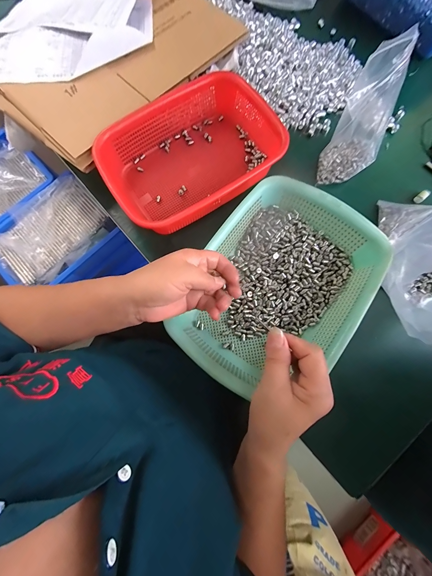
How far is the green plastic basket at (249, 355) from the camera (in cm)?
35.9
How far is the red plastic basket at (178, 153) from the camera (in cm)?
43.1
